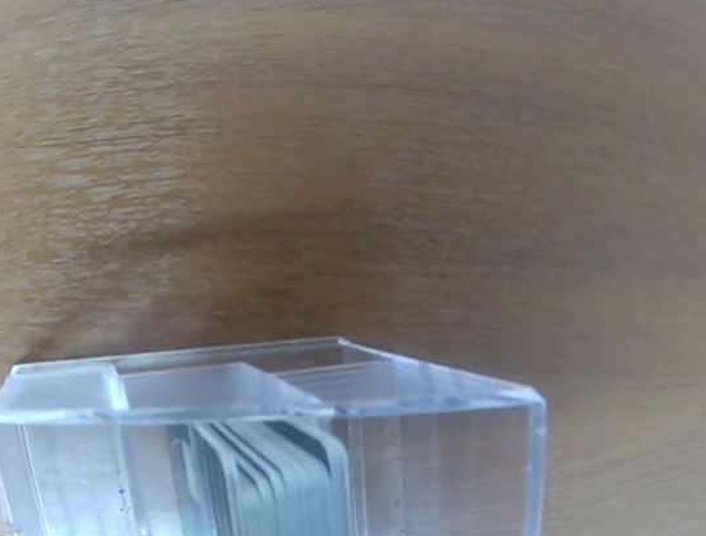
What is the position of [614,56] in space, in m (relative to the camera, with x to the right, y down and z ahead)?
(0.082, -0.069, 0.147)

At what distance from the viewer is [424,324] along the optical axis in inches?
5.43

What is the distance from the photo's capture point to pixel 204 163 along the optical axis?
0.13 meters

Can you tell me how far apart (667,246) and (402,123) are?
0.09 meters

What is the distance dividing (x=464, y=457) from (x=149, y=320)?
90 millimetres

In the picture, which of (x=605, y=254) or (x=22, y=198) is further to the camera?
(x=605, y=254)

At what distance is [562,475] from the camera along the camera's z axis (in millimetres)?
144

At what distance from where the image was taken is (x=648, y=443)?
0.485 feet

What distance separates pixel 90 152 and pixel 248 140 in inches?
1.65

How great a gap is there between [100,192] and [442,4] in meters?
0.11

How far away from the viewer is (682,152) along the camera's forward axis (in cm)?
15.0

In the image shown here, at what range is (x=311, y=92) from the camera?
0.14 m

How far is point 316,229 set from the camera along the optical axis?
0.14 m

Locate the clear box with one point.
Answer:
[459,466]

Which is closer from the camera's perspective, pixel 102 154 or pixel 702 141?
pixel 102 154

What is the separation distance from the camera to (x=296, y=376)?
13.1 cm

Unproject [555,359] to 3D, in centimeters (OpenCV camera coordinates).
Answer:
(5.6, 2.4, 14.3)
